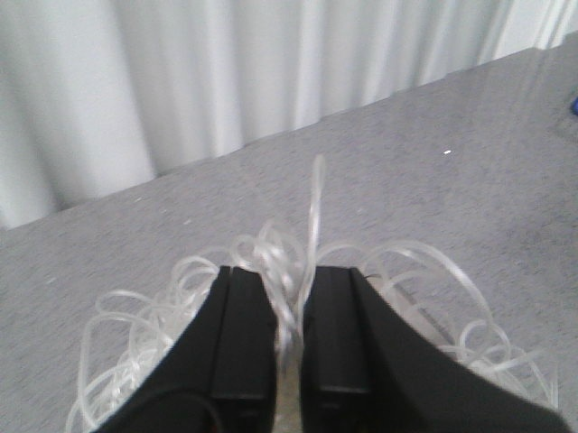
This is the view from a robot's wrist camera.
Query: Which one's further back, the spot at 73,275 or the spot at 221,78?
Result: The spot at 221,78
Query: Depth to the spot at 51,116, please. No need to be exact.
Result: Approximately 50 centimetres
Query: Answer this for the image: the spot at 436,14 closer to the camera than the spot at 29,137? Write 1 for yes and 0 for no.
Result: 0
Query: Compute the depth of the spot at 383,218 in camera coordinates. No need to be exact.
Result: Approximately 53 centimetres
